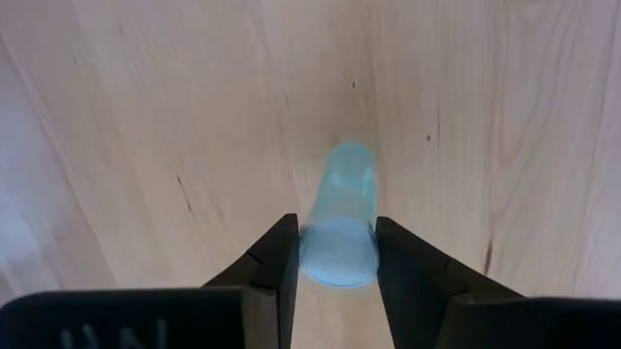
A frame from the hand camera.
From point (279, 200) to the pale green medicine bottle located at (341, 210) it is 8.3 cm.
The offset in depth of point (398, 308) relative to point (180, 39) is -7.2 cm.
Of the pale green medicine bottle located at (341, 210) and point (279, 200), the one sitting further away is point (279, 200).
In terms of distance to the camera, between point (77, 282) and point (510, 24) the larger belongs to point (77, 282).
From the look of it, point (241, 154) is 17.0 cm from the camera.
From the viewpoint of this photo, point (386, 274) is 8.9 cm away.
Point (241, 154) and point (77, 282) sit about 17.0 cm from each other.
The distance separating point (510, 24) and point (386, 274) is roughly 11.5 cm.
